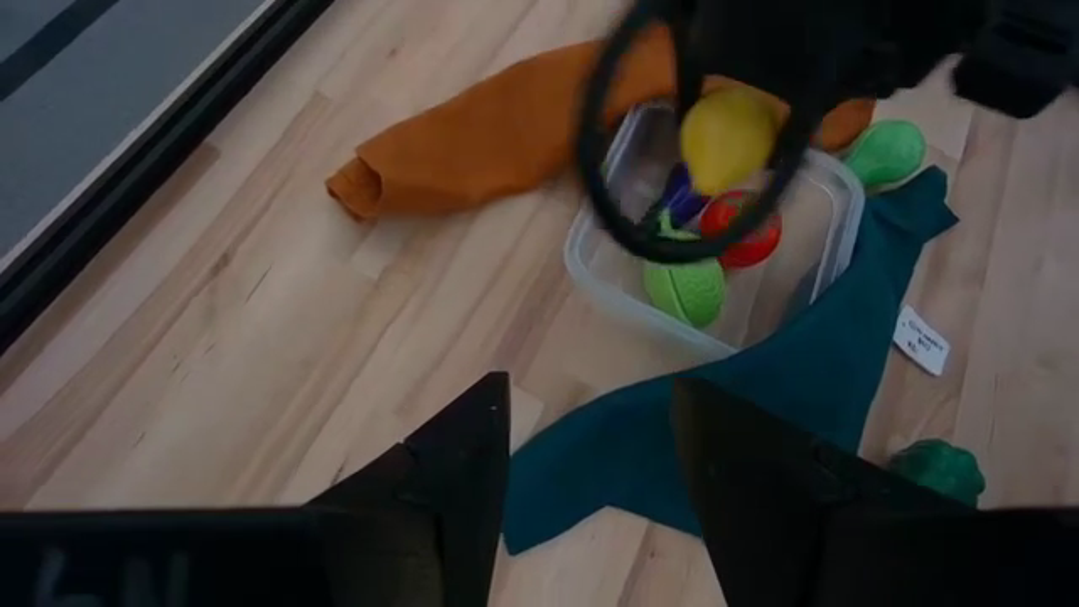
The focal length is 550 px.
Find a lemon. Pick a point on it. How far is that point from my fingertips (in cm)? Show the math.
Where the fingertips would meet: pixel (593, 404), depth ≈ 11.0 cm
Lemon: pixel (729, 125), depth ≈ 25.8 cm
Forward = object depth − fingertip depth = 25.8 − 11.0 = 14.8 cm
Right of the fingertips ≈ 7.8 cm
Down from the fingertips ≈ -10.6 cm
Straight-line distance = √(forward² + right² + down²) = √(14.8² + 7.8² + (-10.6)²) = 19.8 cm
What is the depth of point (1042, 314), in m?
0.453
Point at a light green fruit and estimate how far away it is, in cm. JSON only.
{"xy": [683, 287], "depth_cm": 35.4}
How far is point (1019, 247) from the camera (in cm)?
47.2
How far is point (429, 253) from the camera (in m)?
0.380
